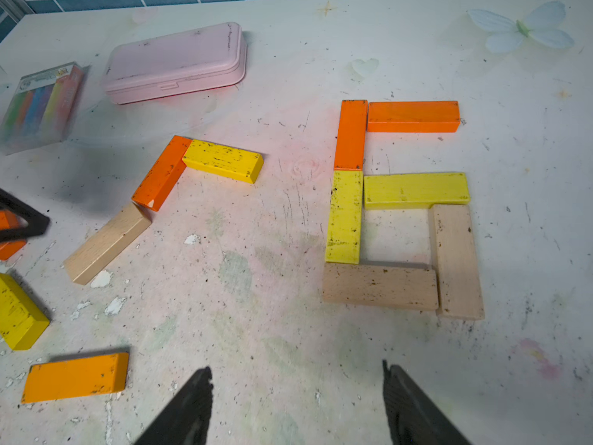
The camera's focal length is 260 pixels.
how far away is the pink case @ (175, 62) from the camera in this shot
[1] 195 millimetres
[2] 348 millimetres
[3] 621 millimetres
2
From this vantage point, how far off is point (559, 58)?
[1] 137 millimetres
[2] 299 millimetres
2
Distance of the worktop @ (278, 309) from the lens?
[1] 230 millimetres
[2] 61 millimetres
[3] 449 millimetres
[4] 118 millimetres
1
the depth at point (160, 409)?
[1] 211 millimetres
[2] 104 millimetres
1
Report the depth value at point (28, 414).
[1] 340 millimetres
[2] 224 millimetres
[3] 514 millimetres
2
